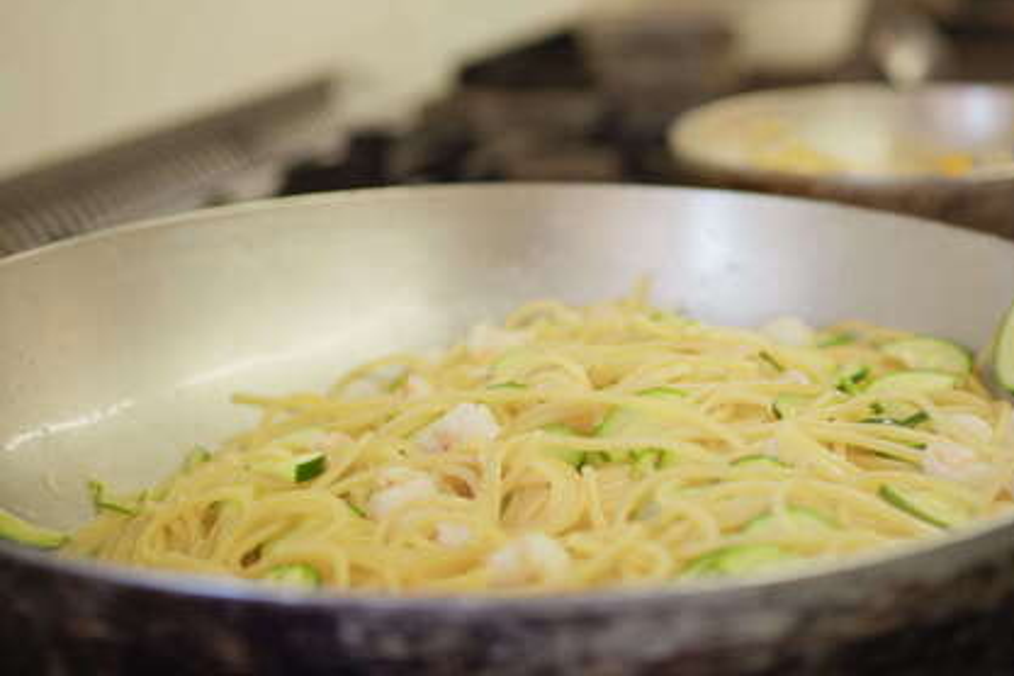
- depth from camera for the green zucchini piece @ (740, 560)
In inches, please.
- 24.0 inches
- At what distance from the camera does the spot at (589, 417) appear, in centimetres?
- 72.2 centimetres
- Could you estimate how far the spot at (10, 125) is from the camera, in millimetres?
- 883 millimetres
